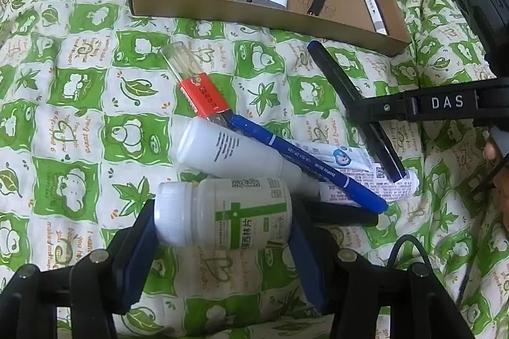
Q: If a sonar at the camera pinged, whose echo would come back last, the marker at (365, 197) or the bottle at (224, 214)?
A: the marker
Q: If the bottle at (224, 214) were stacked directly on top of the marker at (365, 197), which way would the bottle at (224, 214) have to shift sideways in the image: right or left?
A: right
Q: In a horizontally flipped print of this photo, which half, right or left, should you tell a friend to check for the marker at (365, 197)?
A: left
